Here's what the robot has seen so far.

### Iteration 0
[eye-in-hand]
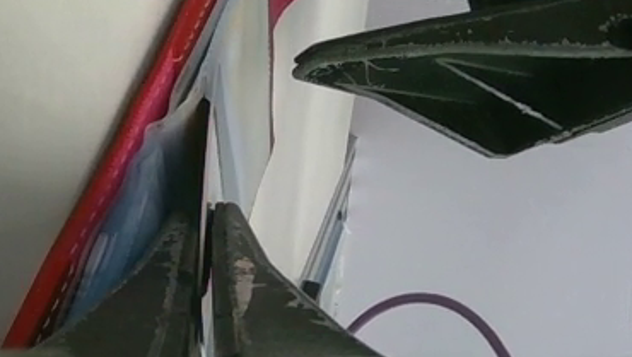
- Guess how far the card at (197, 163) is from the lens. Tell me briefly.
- 15 cm.
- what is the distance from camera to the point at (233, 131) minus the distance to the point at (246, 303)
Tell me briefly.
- Approximately 9 cm.
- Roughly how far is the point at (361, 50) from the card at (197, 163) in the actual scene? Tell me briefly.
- Roughly 6 cm.

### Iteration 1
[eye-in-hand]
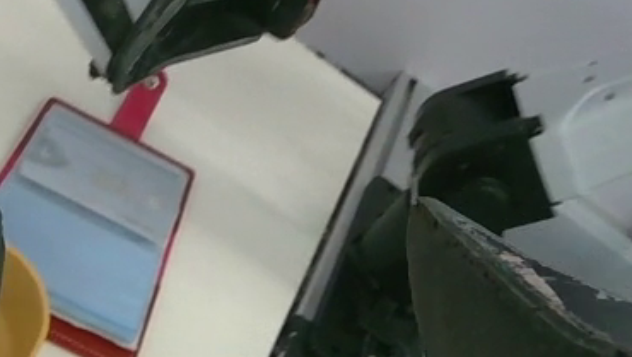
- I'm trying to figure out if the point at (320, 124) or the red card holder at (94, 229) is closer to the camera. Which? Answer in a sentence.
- The red card holder at (94, 229) is nearer the lens.
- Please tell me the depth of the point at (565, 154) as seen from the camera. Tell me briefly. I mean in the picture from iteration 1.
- Roughly 40 cm from the viewpoint.
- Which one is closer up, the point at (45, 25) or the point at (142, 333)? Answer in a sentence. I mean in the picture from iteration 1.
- It's the point at (142, 333).
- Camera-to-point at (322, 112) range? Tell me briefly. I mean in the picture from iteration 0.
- Estimated at 38 cm.
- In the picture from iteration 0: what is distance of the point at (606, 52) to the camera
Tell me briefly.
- About 18 cm from the camera.
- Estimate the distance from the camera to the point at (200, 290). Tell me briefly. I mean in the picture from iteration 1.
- 41 cm, roughly.
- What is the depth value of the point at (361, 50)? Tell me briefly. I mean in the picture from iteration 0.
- Somewhere near 19 cm.
